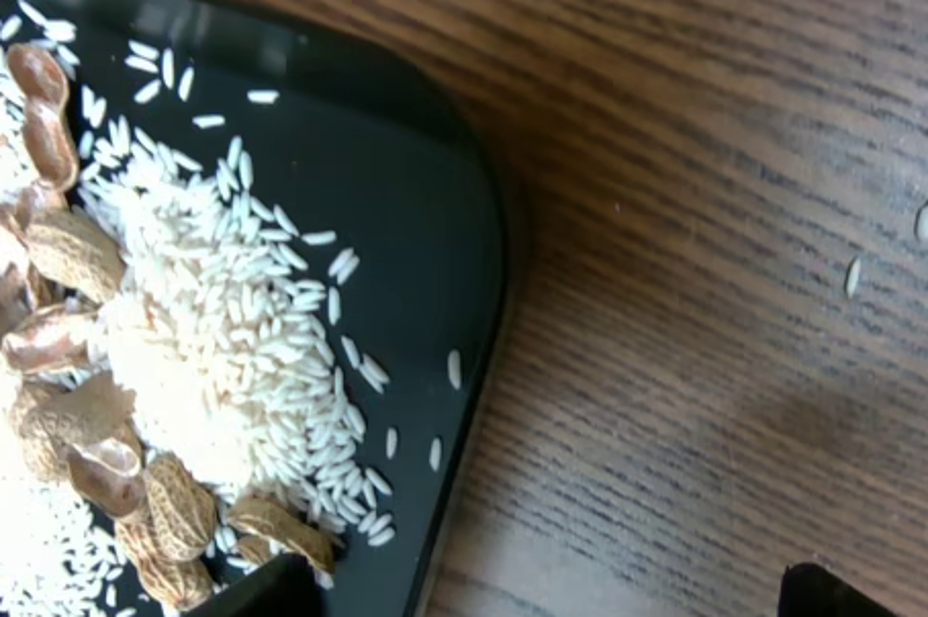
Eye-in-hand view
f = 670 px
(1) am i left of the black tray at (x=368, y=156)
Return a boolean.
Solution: False
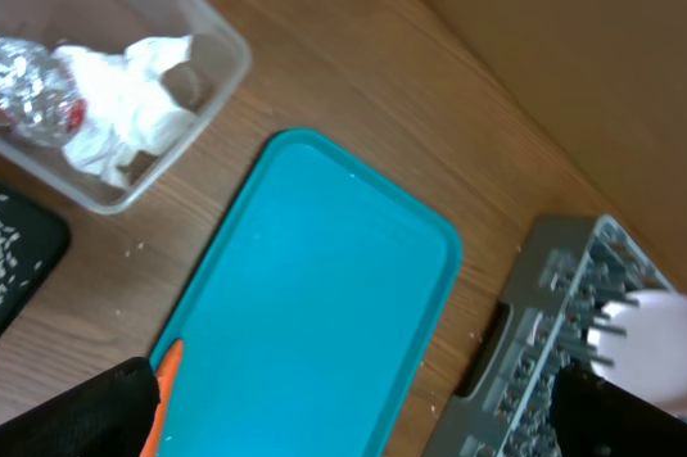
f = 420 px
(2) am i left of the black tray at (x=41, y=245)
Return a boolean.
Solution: False
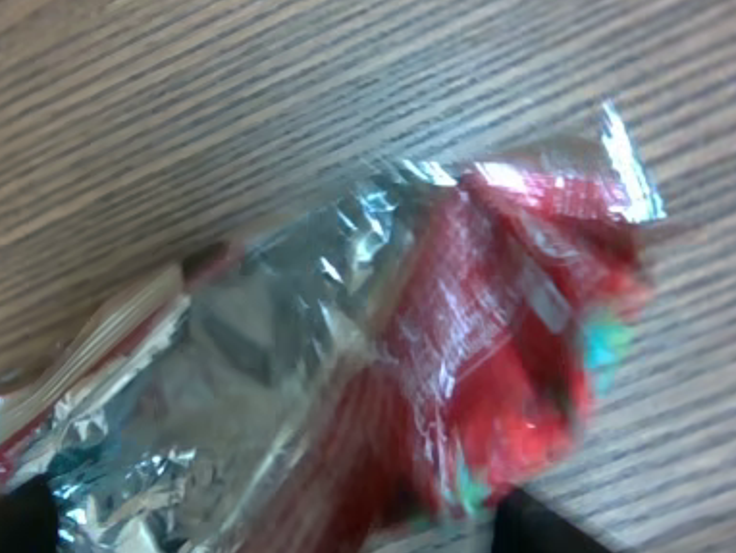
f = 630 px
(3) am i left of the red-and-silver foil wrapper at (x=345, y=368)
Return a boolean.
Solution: True
